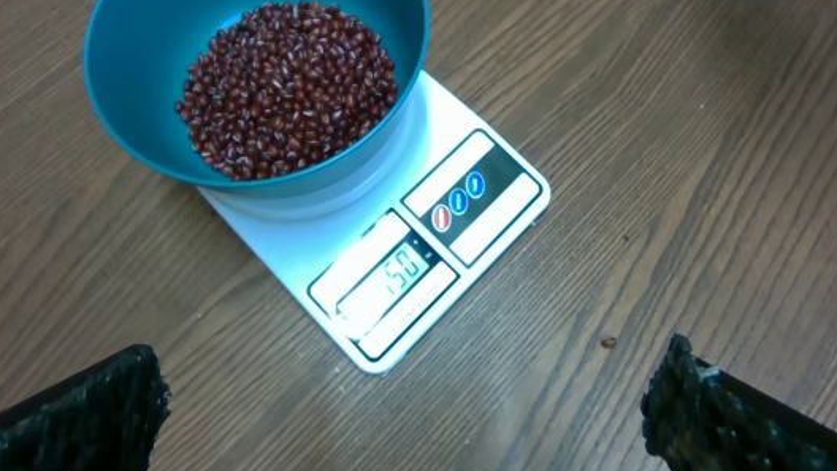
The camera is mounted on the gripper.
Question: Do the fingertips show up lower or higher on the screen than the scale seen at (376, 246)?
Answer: The fingertips are lower in the 2D image.

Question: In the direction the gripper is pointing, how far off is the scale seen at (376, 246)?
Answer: Close to 0.179 metres.

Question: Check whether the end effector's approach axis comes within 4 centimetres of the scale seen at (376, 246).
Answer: no

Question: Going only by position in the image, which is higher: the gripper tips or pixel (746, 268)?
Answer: Pixel (746, 268) is higher in the image.

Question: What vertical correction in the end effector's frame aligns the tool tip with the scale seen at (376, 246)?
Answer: The gripper should go 0.083 metres down.

